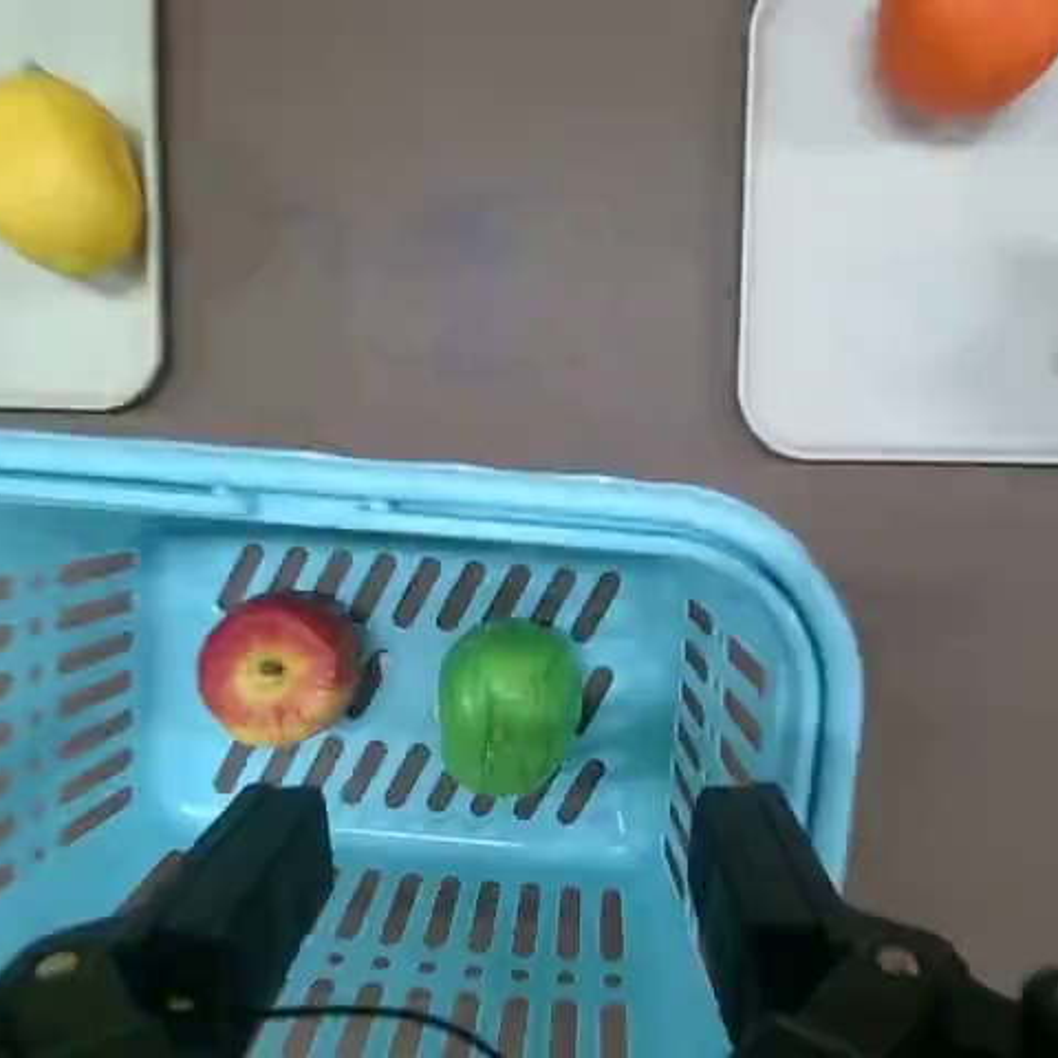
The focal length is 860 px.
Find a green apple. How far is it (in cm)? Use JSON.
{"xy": [508, 704], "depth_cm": 34.6}
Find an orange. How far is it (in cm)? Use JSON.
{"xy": [975, 47], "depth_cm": 32.0}
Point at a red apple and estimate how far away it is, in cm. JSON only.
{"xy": [278, 664], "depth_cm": 36.6}
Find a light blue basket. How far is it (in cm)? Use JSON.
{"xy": [810, 660], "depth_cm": 23.7}
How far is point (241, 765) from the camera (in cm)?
42.9
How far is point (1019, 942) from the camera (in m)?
0.426
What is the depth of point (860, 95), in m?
0.383
